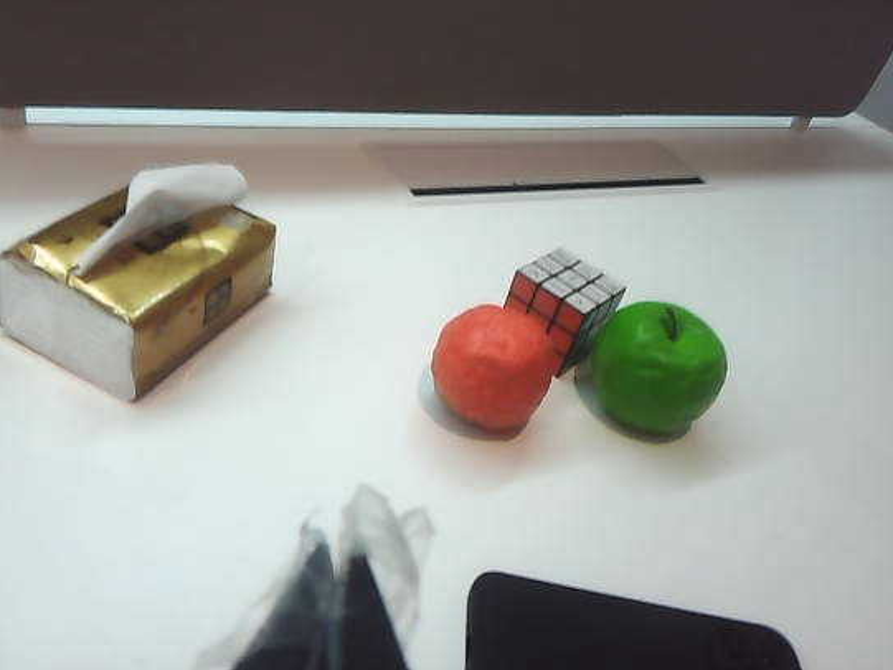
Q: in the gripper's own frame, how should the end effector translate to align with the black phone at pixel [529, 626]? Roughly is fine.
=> 6 centimeters to the right / 23 centimeters down
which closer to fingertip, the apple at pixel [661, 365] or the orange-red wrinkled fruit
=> the orange-red wrinkled fruit
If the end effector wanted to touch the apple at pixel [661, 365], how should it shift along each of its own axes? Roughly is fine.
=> 16 centimeters to the right / 18 centimeters down / 30 centimeters forward
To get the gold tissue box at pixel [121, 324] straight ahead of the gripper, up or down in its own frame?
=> down
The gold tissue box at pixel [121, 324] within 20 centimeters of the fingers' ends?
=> no
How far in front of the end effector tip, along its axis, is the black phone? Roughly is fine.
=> approximately 16 centimeters
